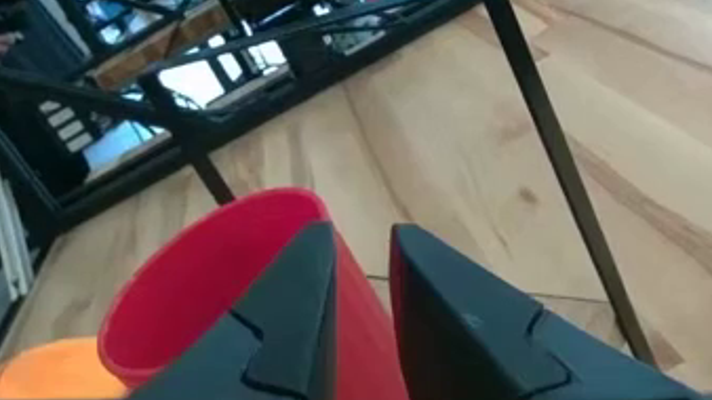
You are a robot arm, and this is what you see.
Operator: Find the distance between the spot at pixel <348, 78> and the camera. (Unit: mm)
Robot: approximately 747 mm
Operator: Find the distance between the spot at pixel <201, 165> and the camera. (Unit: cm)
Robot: approximately 36.0 cm
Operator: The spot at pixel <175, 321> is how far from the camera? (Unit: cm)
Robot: approximately 25.6 cm
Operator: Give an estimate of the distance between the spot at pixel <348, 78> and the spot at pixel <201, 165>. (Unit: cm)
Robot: approximately 41.0 cm
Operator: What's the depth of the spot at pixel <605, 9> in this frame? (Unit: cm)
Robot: approximately 57.8 cm
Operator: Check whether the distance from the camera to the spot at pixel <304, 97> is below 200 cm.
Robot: yep
